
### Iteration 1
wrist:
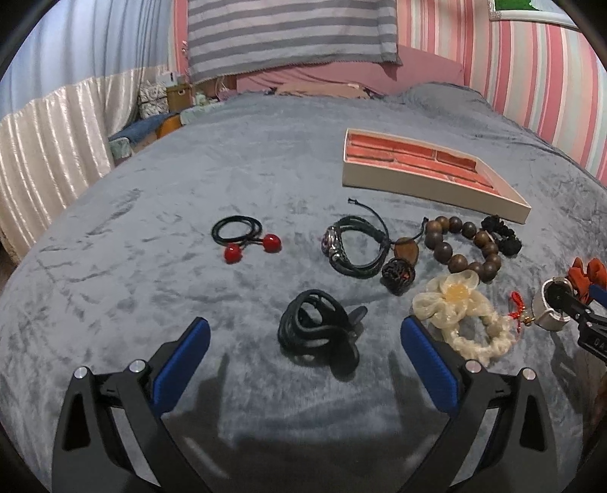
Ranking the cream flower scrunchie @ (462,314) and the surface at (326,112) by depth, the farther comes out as the surface at (326,112).

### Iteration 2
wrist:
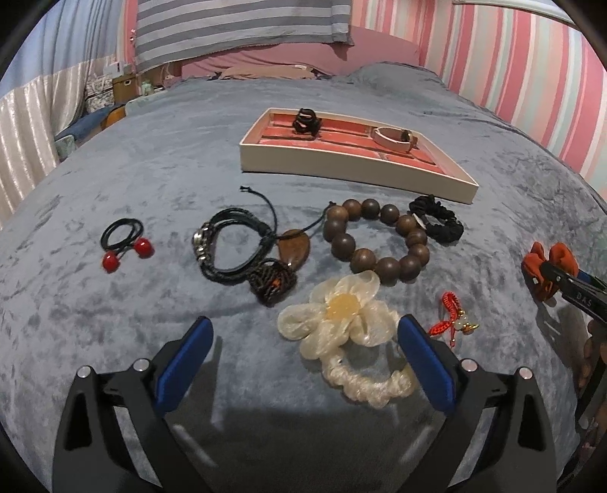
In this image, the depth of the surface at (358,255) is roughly 16.5cm.
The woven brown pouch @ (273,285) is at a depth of 14.4cm.
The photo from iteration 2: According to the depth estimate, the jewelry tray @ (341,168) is 26.0cm from the camera.
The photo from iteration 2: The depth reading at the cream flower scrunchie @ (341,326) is 11.7cm.

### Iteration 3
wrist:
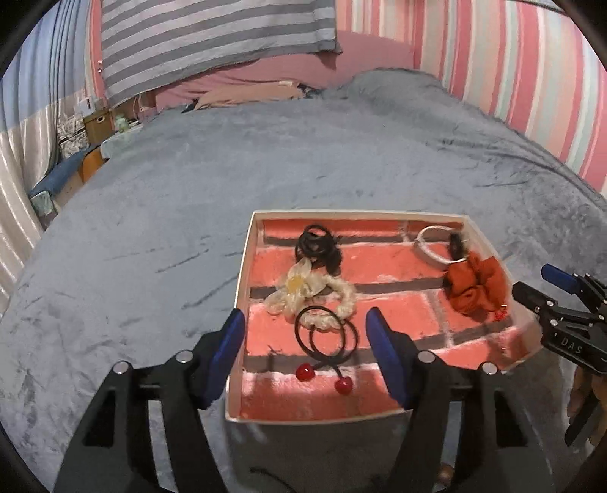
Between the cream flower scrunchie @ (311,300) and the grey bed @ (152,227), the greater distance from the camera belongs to the grey bed.
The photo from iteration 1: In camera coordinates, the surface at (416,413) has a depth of 10.2cm.
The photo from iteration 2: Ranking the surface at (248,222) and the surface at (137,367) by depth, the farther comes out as the surface at (248,222).
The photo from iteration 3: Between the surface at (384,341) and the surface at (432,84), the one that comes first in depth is the surface at (384,341).
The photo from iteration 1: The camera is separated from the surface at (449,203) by 28.5cm.
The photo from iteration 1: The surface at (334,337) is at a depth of 12.0cm.
